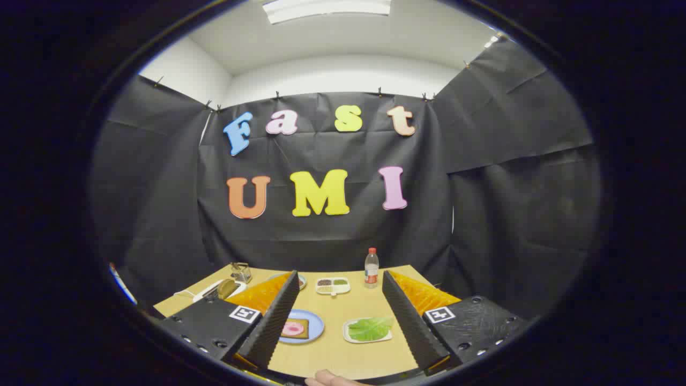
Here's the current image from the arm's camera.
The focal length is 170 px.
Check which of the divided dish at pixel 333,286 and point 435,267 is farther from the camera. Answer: That would be point 435,267.
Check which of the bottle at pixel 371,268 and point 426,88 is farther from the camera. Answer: That would be point 426,88.
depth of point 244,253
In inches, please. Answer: Roughly 37.5 in.
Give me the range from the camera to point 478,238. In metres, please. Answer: Roughly 0.747 m from the viewpoint.
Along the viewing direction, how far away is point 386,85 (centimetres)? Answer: The camera is 111.1 cm from point 386,85.
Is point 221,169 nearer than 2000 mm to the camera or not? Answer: Yes.
